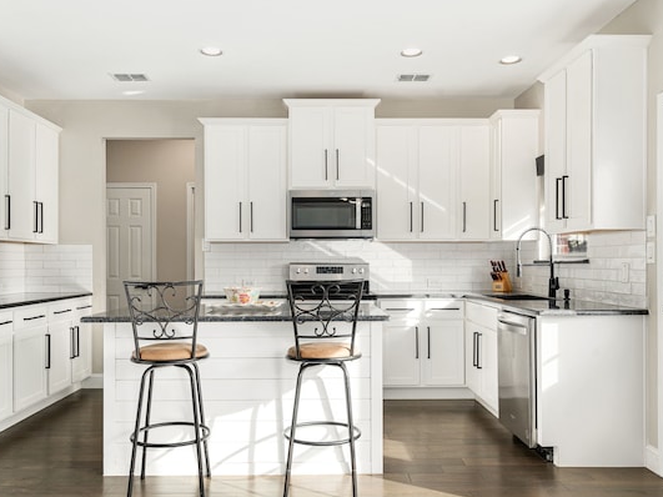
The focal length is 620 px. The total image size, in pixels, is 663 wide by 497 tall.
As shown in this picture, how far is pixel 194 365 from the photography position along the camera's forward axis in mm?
3229

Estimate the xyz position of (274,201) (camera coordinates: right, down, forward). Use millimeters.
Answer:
(-508, -414, 5471)

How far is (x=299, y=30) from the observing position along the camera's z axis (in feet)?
13.4

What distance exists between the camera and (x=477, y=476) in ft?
11.2

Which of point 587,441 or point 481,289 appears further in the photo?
point 481,289

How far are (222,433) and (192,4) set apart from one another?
2.48 m

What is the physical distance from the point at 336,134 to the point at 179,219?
9.04ft

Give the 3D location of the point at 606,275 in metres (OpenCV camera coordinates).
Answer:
(1.78, 0.17, 4.06)

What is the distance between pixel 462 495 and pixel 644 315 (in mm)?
1471

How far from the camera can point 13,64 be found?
15.5ft

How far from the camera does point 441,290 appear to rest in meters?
5.86

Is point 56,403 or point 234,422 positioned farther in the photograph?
point 56,403

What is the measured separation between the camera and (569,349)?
357 centimetres

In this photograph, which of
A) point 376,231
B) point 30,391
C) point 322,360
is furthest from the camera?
point 376,231

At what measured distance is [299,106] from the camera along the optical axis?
5.35 m

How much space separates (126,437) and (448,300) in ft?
9.55

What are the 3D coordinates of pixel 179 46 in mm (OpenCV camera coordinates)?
(-1079, -1429, 4367)

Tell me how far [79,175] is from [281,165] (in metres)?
1.96

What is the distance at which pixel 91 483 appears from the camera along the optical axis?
3276mm

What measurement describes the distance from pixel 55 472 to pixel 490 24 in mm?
3774

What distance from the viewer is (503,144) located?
209 inches

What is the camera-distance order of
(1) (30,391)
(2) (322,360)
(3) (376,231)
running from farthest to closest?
1. (3) (376,231)
2. (1) (30,391)
3. (2) (322,360)

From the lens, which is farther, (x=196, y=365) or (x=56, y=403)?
(x=56, y=403)
